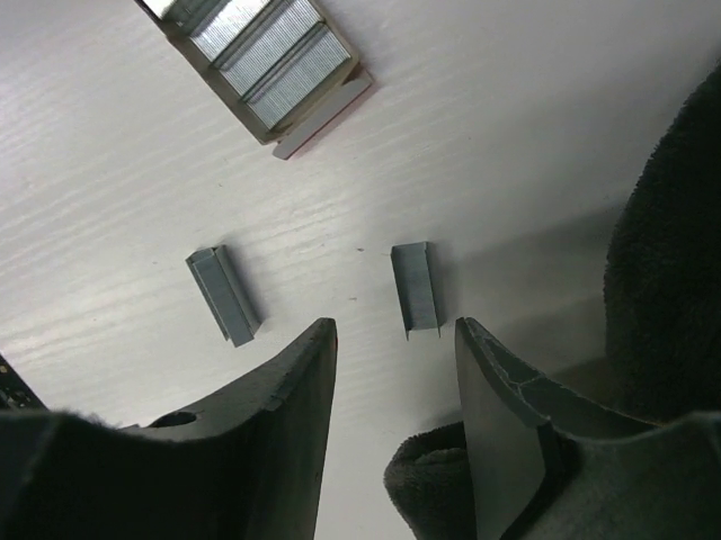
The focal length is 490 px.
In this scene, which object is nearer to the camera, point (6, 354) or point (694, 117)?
point (694, 117)

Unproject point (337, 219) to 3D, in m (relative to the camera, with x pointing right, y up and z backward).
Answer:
(-0.008, 0.018, -0.174)

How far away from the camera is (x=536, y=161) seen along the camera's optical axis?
15.4cm

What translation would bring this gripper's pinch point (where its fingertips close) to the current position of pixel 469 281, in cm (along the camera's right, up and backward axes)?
(2.9, 1.3, -2.7)

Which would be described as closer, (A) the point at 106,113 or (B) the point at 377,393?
(A) the point at 106,113

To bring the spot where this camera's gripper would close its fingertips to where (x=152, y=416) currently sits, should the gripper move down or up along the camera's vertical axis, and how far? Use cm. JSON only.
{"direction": "down", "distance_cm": 5.0}

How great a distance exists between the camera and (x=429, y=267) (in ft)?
0.578

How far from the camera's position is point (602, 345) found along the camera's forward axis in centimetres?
17.9

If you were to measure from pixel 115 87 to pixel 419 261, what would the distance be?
4.62 inches

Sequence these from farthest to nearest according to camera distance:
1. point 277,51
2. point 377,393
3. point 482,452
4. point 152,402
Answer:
1. point 152,402
2. point 377,393
3. point 277,51
4. point 482,452

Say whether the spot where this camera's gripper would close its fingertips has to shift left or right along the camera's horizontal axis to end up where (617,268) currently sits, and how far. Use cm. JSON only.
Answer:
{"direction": "right", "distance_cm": 5.7}

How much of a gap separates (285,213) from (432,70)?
70 mm

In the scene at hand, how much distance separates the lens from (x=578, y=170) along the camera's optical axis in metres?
0.153

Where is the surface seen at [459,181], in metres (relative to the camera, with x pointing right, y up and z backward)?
(0.033, 0.030, -0.161)

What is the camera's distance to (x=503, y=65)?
14.4 centimetres

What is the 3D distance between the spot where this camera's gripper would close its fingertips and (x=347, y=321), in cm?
4.5

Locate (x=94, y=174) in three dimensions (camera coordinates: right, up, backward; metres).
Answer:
(-0.095, 0.034, -0.182)

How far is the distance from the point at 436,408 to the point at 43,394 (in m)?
0.180

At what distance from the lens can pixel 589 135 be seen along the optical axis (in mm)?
148

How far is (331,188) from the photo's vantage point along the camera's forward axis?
0.170m

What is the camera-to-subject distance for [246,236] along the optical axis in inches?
7.20

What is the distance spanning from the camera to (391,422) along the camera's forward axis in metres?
0.210

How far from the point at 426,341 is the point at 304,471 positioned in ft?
0.336

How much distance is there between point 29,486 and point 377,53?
144mm

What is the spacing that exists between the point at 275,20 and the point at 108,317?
137mm

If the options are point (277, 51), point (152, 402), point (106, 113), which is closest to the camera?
point (277, 51)

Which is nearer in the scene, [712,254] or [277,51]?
[712,254]
